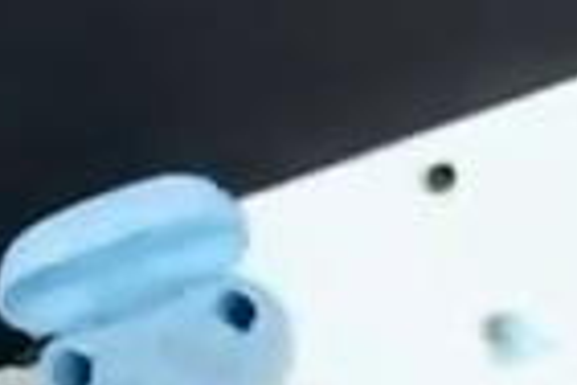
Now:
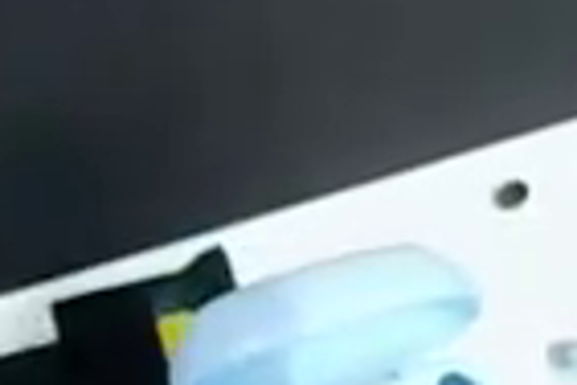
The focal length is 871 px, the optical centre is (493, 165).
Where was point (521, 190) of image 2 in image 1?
[449, 173]
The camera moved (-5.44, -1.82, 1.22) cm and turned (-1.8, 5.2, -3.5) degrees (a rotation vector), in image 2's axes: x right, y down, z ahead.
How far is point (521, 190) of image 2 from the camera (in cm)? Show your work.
Same point in image 1: (449, 173)
Lens distortion: small
With the camera's turn undone = (449, 173) rotated by (1.8, -5.2, 3.5) degrees = (370, 140)
Parallax in x = 370 - 521 = -151 px
Pixels from centre = 370 - 493 = -123 px
Depth = (focal length * move right - pixels from centre * move ahead) / parallax = (871 * (-5.44) - (-123) * 1.22) / (-151) = (-4738.24 - (-150.06)) / (-151) = -4588.18 / (-151) = 30.4 cm
